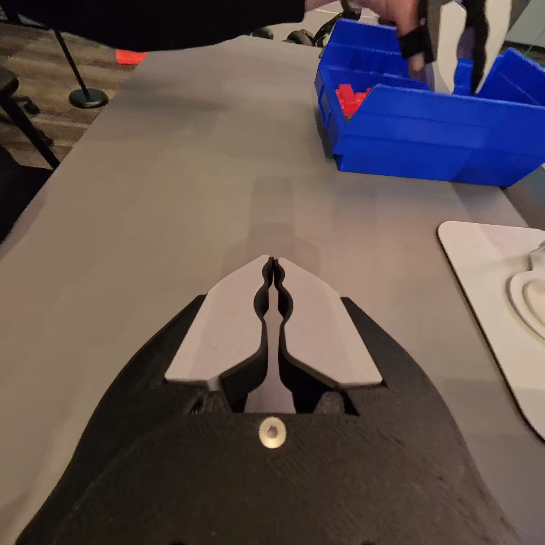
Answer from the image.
Question: Seen from the camera, which is farther off, the spot at pixel (x=345, y=83) or the spot at pixel (x=180, y=42)?
Answer: It would be the spot at pixel (x=345, y=83).

Question: Out of the spot at pixel (x=504, y=251) and the spot at pixel (x=445, y=352), which is closer in?
Answer: It looks like the spot at pixel (x=445, y=352) is nearer.

Question: I want to know how far the spot at pixel (x=504, y=251) is from the spot at pixel (x=158, y=43). Round it.
Answer: Close to 49 cm.

Question: Tell me the distance between the spot at pixel (x=180, y=42) and the spot at pixel (x=345, y=83). Round it.
Answer: I get 25 cm.

Question: Along the viewing direction, how far away is the spot at pixel (x=158, y=43)? Round it.
Answer: 29 cm or so.

Question: What's the distance to the spot at pixel (x=65, y=71) from the camera position? Round it.
Answer: Roughly 182 cm.

Question: How far back from the lens is the spot at pixel (x=411, y=236)? Round it.
Answer: 26 cm or so.

